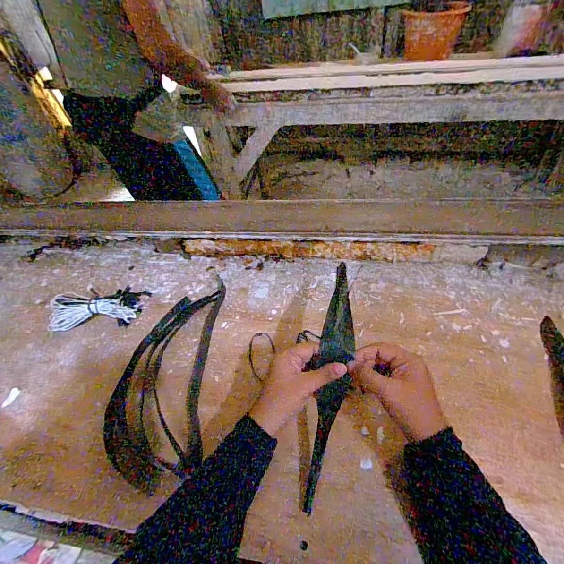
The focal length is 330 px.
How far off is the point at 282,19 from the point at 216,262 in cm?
216.8

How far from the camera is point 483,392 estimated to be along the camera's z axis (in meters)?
0.433

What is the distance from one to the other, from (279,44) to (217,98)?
121.8cm

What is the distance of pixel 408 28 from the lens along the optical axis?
1583 mm

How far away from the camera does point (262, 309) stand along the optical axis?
0.569m

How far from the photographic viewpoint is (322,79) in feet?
4.386

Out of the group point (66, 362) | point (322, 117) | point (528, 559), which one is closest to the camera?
point (528, 559)

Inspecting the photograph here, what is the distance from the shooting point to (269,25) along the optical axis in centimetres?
213.7

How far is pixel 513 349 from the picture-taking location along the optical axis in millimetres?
470

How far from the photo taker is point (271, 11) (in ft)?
6.785

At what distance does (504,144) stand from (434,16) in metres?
1.205

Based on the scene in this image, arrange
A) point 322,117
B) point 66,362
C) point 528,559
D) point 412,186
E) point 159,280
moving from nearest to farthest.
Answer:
point 528,559
point 66,362
point 159,280
point 412,186
point 322,117

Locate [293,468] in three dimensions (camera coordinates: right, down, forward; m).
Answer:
(0.013, 0.216, 0.381)

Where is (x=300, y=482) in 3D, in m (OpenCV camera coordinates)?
(0.021, 0.227, 0.373)

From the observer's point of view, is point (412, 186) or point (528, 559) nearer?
point (528, 559)

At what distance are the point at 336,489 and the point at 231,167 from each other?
1.404 meters

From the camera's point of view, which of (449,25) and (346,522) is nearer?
(346,522)

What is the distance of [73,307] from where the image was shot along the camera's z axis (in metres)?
0.552

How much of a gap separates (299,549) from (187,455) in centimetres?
16.3

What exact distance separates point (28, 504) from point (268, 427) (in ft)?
1.147

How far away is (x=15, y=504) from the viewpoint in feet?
1.452

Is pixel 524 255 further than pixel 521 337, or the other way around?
pixel 524 255

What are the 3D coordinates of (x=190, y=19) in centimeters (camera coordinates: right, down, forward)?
(-55.6, -159.5, 200.7)
